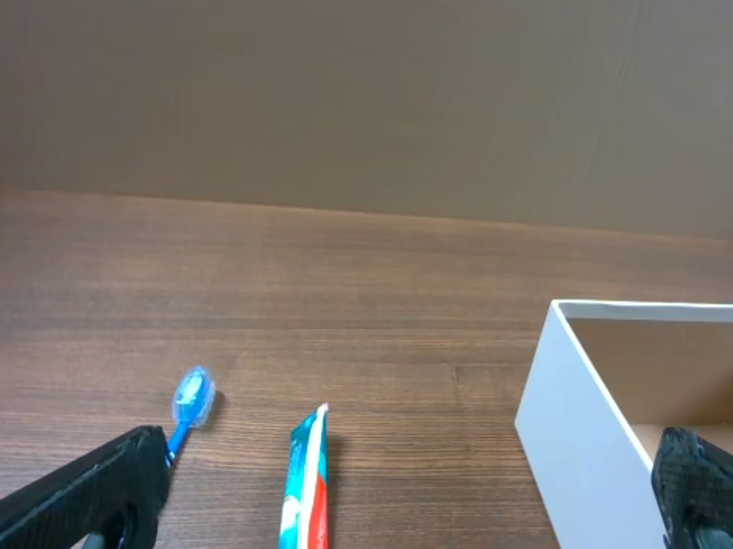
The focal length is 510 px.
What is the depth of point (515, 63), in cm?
54.6
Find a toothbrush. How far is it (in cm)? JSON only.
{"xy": [197, 387], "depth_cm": 31.0}
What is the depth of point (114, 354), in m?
0.36
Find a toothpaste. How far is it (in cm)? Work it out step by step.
Location: (304, 507)
Endpoints: (287, 478), (326, 478)
Size in the image = 326 - 287 = 39 px
Real size ≈ 2.0 cm
Distance from the camera = focal length · real size / size in the image = 510 · 2.0 / 39 = 26.2 cm
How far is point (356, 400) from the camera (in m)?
0.35
